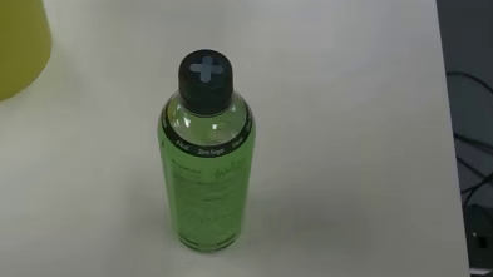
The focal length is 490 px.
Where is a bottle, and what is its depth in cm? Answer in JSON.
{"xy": [207, 142], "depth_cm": 29.1}
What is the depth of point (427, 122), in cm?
50.4
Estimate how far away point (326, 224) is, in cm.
45.2
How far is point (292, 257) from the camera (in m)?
0.44
